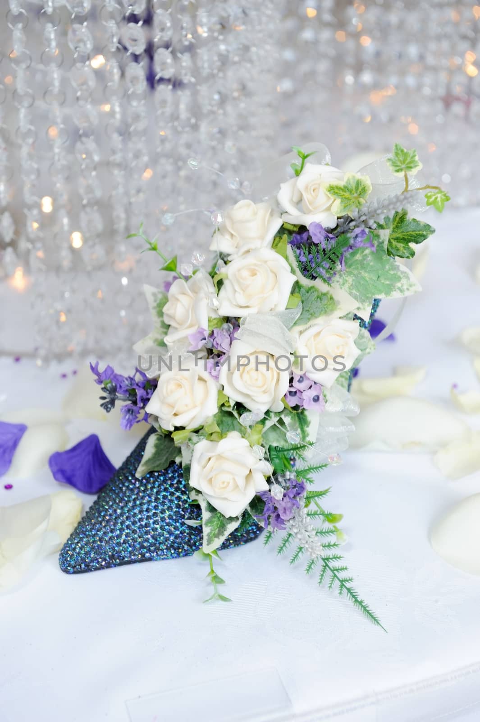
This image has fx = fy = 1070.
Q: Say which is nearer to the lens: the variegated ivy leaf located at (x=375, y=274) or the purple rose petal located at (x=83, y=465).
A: The variegated ivy leaf is closest.
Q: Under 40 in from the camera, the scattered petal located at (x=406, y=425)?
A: yes
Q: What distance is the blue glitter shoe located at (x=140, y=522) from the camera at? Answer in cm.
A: Approximately 57.4 cm.
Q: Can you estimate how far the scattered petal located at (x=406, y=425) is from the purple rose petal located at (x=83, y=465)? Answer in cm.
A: Roughly 20.2 cm.
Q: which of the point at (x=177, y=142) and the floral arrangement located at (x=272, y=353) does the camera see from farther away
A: It's the point at (x=177, y=142).
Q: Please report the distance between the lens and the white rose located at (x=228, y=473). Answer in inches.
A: 21.1 in from the camera.
